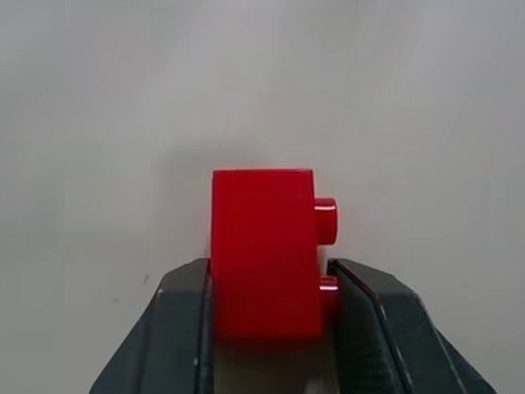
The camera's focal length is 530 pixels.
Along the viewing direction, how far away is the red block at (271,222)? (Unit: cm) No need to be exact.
Approx. 9 centimetres.

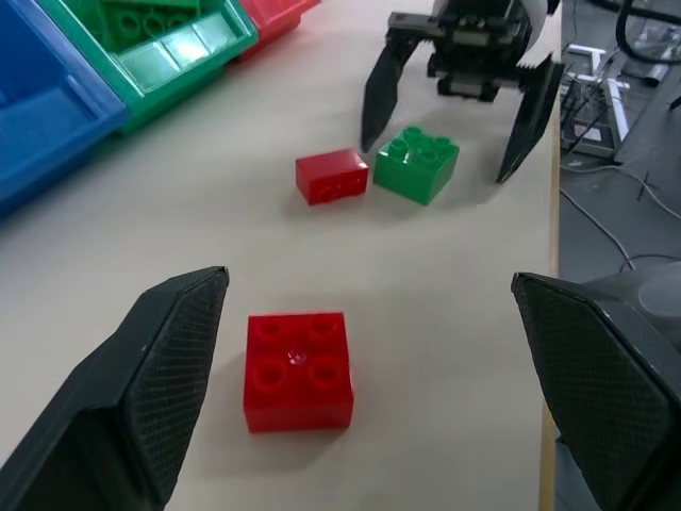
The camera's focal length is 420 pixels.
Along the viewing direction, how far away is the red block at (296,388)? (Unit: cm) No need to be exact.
Approx. 12 centimetres.

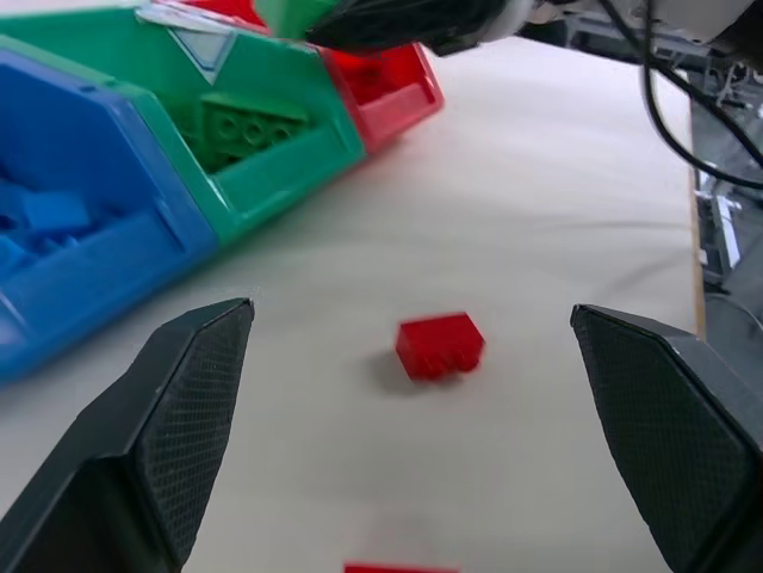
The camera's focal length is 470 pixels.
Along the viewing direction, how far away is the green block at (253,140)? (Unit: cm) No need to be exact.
Approx. 27 centimetres.

